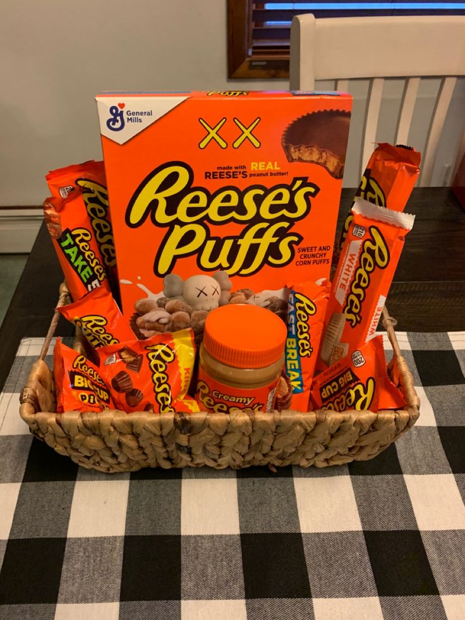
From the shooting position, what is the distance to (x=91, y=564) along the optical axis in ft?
1.47

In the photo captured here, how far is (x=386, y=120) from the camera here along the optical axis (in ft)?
5.20

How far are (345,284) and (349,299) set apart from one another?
0.07 feet

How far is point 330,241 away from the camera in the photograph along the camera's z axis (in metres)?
0.58

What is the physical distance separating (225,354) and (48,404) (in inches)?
7.7

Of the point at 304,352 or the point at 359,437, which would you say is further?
the point at 304,352

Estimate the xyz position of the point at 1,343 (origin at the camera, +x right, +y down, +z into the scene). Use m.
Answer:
(-0.33, 0.05, 0.67)

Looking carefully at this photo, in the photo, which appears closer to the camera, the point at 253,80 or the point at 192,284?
the point at 192,284

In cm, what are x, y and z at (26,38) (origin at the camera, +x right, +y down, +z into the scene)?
(-63, -84, 142)

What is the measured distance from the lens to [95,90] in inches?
59.8

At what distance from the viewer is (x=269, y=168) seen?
521mm

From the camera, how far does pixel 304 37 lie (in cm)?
90

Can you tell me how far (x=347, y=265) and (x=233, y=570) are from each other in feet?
1.17

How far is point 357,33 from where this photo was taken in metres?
0.91

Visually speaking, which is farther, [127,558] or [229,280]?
[229,280]

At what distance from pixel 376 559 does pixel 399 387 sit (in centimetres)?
17

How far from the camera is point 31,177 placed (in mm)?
1731

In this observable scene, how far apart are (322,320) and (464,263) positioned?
382 millimetres

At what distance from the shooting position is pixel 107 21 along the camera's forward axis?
1.39 m

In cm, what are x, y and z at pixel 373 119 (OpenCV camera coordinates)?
(32, -44, 106)

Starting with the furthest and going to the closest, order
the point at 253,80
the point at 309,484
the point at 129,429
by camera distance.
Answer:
the point at 253,80
the point at 309,484
the point at 129,429

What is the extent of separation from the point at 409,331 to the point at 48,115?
4.67 feet

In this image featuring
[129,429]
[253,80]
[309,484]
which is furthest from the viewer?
[253,80]
